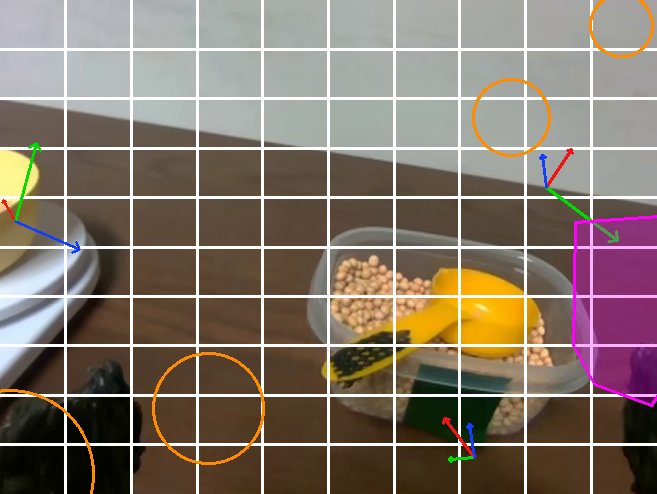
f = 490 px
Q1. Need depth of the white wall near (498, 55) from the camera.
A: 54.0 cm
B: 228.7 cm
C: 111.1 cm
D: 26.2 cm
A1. A

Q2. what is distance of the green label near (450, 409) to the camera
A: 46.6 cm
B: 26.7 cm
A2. B

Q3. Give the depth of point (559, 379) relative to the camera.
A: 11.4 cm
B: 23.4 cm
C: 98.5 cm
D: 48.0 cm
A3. B

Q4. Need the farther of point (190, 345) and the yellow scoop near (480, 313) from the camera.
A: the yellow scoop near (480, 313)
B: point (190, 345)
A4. B

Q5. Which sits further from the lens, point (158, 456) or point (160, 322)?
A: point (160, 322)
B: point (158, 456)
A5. A

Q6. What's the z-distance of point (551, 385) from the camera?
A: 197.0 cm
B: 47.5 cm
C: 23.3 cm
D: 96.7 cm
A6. C

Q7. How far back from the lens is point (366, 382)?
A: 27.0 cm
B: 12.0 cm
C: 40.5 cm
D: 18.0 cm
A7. A

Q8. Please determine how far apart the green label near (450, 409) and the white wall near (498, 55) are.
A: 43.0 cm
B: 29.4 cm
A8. A

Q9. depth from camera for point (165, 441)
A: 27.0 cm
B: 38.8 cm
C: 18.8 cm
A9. A

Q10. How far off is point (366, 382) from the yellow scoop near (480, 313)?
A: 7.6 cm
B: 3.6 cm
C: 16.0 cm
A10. A

